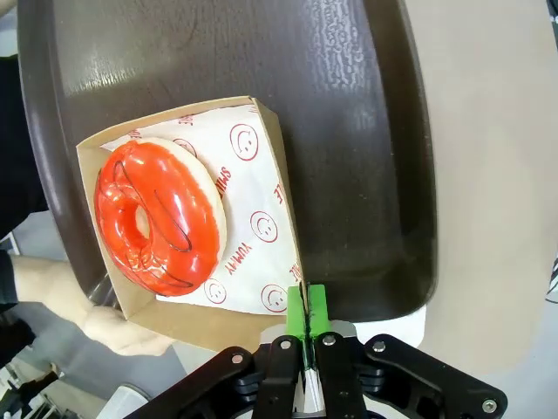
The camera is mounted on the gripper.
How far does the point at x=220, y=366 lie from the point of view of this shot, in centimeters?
~9.6 cm.

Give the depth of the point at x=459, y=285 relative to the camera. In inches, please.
~16.7 in.

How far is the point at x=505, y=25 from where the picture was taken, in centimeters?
~27.9 cm.

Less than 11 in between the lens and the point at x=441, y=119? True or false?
False.

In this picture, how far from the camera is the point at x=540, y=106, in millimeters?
~303 mm.

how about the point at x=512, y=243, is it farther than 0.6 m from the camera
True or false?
False.

